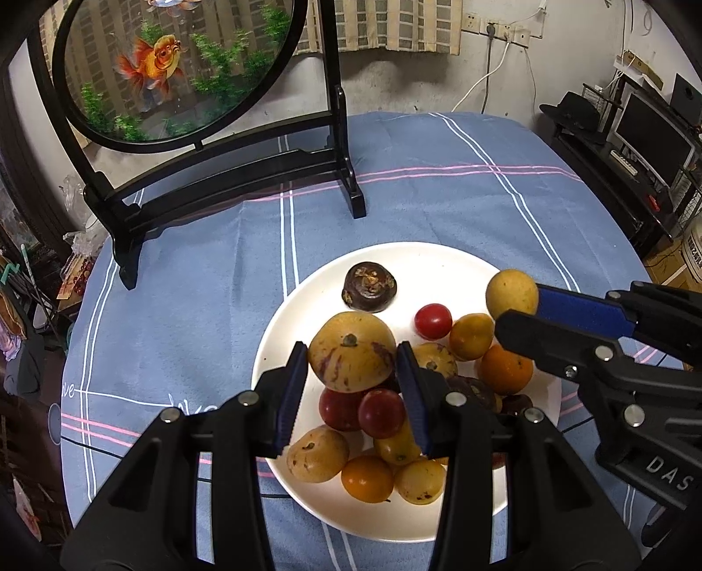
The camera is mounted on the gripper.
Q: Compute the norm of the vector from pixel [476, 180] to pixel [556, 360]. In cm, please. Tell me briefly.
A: Straight line: 32.9 centimeters.
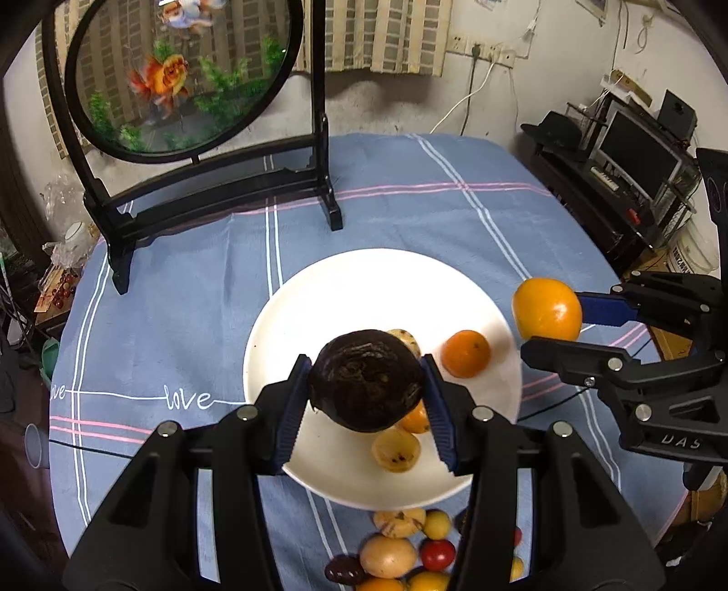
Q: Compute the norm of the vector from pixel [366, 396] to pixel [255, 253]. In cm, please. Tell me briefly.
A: Straight line: 29.4 centimeters.
